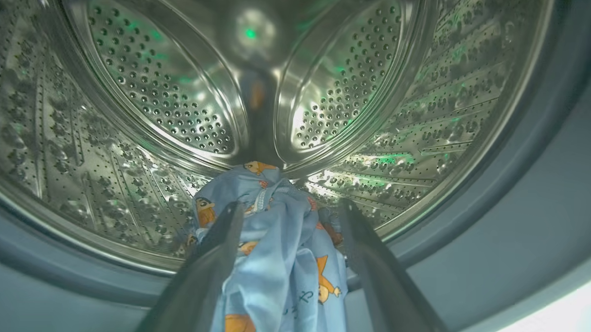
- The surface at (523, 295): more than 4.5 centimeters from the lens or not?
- Yes
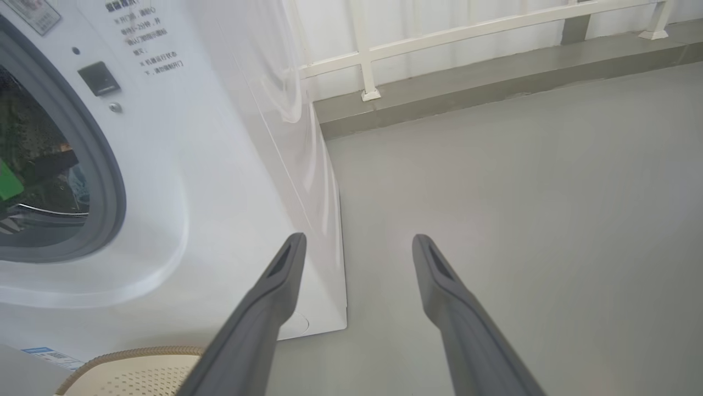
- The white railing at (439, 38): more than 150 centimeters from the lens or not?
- No
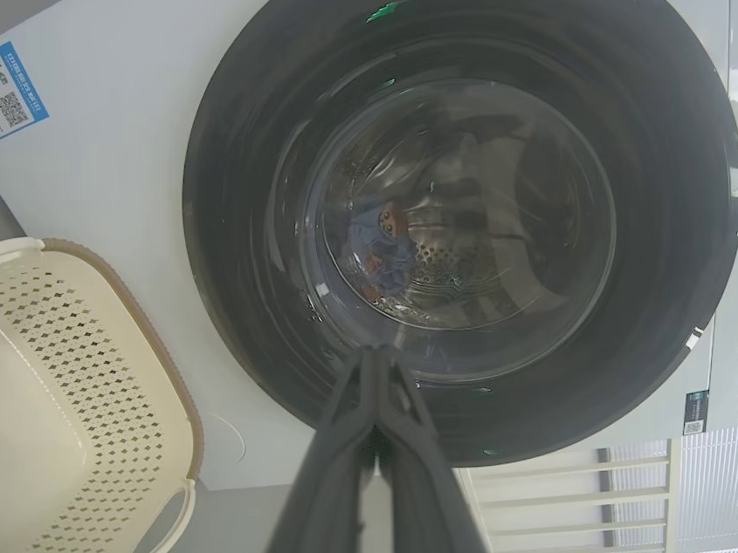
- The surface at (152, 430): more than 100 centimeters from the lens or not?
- No
